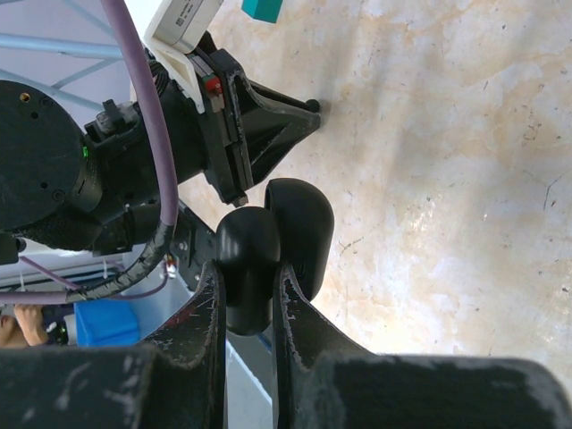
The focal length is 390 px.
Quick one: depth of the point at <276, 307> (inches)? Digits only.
3.9
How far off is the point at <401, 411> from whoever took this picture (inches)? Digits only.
1.2
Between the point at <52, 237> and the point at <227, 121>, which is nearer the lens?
point at <52, 237>
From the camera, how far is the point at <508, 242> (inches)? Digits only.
8.5
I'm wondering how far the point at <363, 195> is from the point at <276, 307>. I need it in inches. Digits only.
8.2
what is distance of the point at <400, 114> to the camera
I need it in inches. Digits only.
10.2
